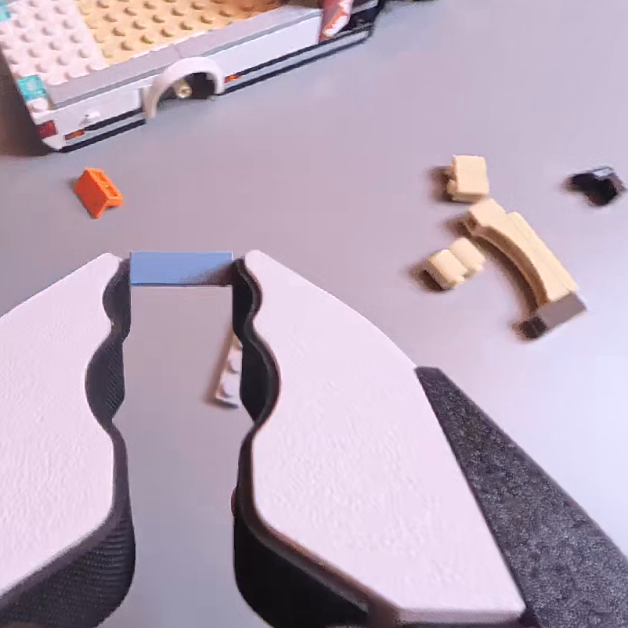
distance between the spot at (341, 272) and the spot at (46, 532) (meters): 0.165
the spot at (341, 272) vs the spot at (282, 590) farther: spot at (341, 272)
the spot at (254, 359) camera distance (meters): 0.100
